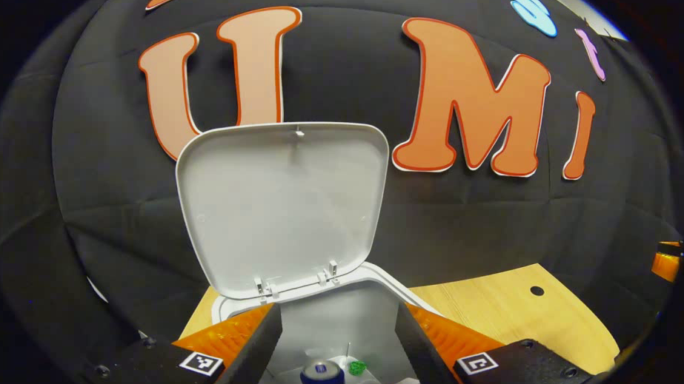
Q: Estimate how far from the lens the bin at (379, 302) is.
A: 29.9 centimetres
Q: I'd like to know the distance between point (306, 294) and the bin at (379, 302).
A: 11.0 centimetres
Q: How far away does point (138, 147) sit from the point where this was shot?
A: 33.3 centimetres
